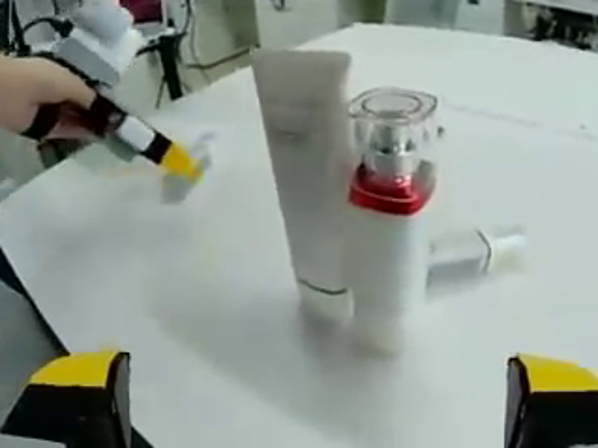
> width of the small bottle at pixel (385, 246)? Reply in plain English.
The span of the small bottle at pixel (385, 246) from edge to edge is 1.6 inches.
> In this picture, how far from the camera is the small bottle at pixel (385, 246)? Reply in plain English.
The distance between the lens and the small bottle at pixel (385, 246) is 7.6 inches.
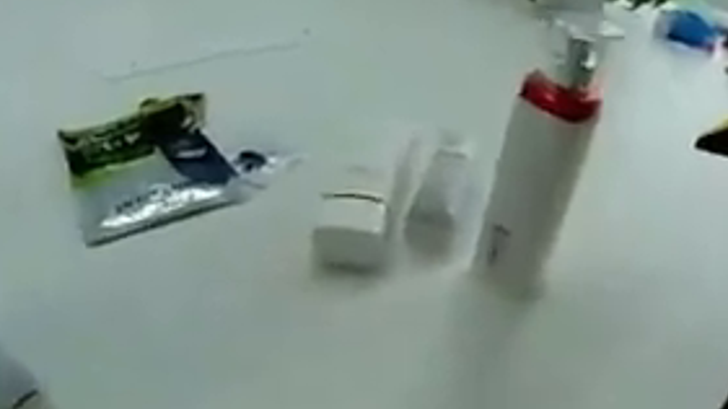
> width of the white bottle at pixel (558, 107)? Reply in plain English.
The span of the white bottle at pixel (558, 107) from edge to edge is 1.8 inches.
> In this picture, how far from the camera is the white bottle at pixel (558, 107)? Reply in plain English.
The distance between the lens and the white bottle at pixel (558, 107) is 10.5 inches.
